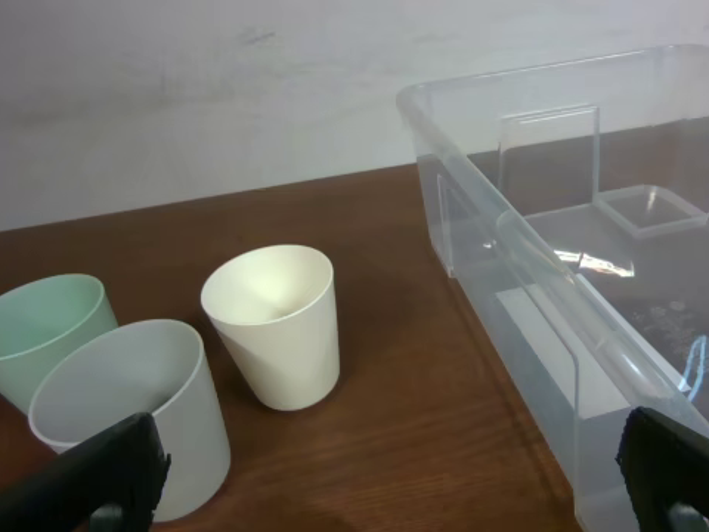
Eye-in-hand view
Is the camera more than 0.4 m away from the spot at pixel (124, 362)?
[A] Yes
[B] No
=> [B]
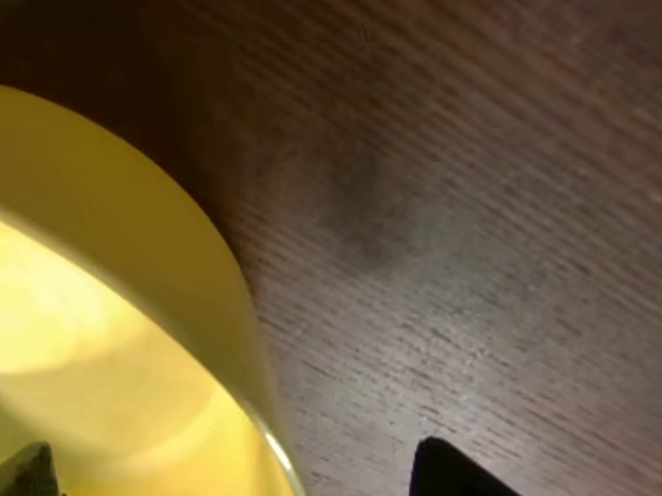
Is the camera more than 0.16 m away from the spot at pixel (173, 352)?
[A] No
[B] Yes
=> [A]
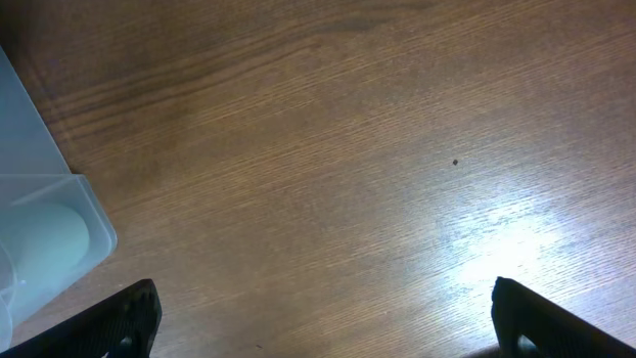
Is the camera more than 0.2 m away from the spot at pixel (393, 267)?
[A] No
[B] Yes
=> [B]
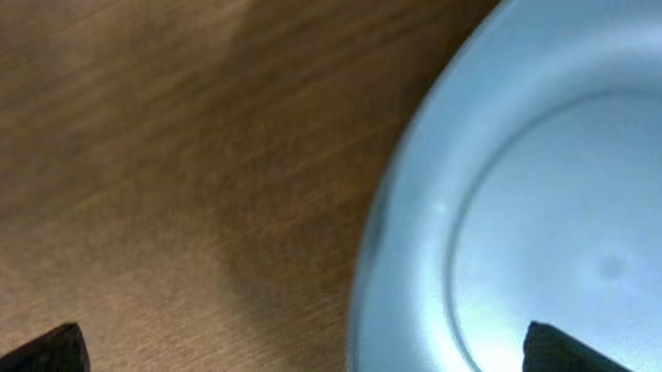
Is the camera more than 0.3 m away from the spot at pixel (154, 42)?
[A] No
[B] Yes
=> [A]
